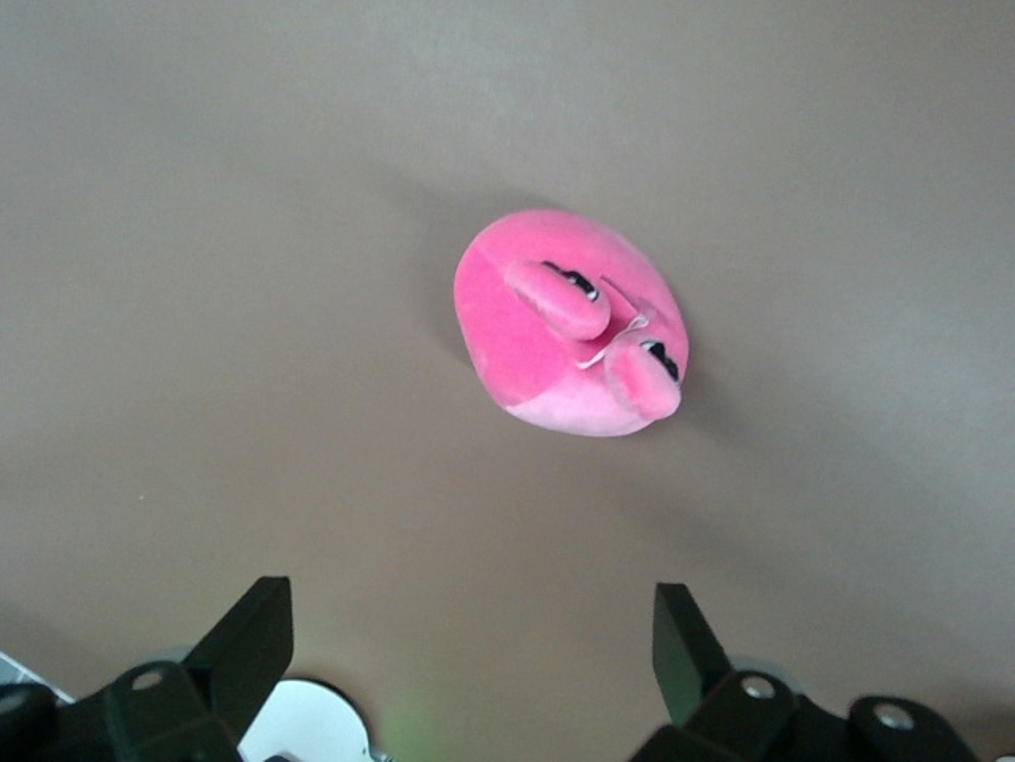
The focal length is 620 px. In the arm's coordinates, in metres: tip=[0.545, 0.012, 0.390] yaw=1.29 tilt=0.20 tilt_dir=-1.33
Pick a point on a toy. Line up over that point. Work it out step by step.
Toy: at (568, 316)
Spot straight below the gripper: (563, 409)
Error right in the picture ≈ 0.009 m
Error up in the picture ≈ 0.066 m
Picture right, in the arm's axes = (cos(yaw), sin(yaw)) = (cos(1.29), sin(1.29)) = (0.277, 0.961)
Picture up, in the arm's axes = (-sin(yaw), cos(yaw)) = (-0.961, 0.277)
Move = error right × picture right + error up × picture up = 0.009 × (0.277, 0.961) + 0.066 × (-0.961, 0.277) = (-0.061, 0.027) m
Goal = tip + move = (0.545, 0.012) + (-0.061, 0.027) = (0.484, 0.039) m
Distance to move = √((-0.061)² + 0.027²) = 0.067 m
Lined up already (within 0.02 m)? 0.067 ≥ 0.02, so no
